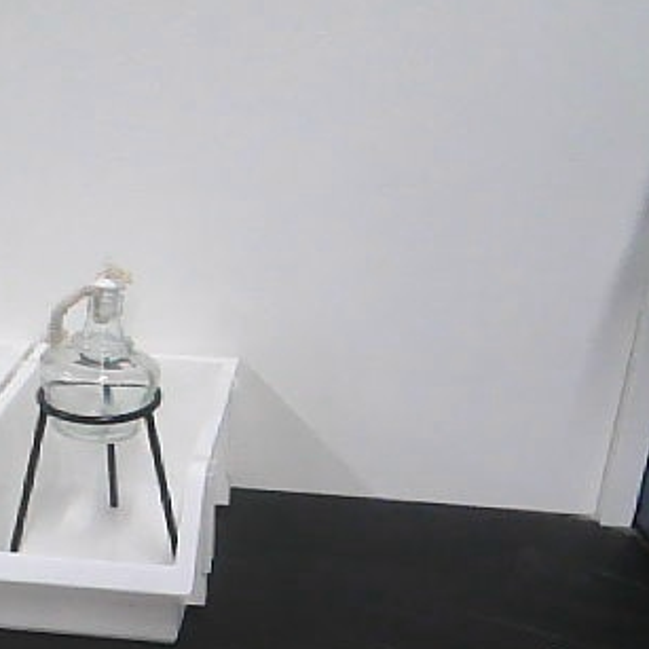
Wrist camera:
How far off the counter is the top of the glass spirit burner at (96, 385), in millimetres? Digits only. 197
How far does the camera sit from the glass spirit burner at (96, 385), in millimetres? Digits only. 663
